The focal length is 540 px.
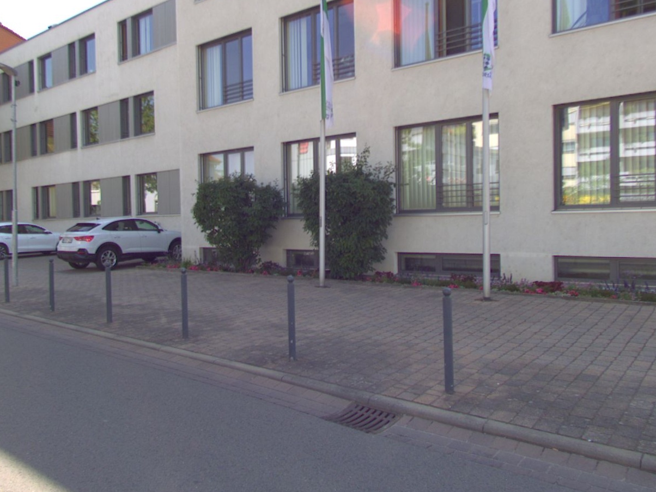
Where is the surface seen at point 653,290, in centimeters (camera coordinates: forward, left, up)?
(930, -525, -68)

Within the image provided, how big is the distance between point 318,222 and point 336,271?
1.12m

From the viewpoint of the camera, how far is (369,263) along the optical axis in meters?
12.0

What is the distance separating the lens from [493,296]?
9218 mm

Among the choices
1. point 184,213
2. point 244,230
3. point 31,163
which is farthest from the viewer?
point 31,163

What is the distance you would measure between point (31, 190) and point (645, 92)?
27979mm

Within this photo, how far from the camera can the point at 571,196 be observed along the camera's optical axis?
10874mm

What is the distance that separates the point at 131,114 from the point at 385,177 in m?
14.3

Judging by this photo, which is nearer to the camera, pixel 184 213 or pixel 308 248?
pixel 308 248

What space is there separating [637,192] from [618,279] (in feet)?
5.06

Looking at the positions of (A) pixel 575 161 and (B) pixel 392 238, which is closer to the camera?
(A) pixel 575 161

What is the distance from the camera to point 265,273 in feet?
43.2

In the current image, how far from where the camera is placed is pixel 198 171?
16324mm

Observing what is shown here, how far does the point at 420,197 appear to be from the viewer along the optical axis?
42.4 feet

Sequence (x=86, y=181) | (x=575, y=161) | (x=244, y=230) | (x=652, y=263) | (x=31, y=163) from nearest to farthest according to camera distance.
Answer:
(x=652, y=263)
(x=575, y=161)
(x=244, y=230)
(x=86, y=181)
(x=31, y=163)

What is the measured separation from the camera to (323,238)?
1101 cm

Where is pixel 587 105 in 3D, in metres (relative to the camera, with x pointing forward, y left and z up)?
(10.67, -4.91, 2.60)

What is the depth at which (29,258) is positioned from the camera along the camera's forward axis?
2267 cm

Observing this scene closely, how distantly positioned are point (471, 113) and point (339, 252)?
153 inches

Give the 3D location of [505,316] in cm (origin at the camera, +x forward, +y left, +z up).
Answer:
(801, -251, -97)

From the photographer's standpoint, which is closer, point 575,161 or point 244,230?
point 575,161

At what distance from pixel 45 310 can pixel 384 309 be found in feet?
19.3

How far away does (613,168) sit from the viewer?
10.2 m
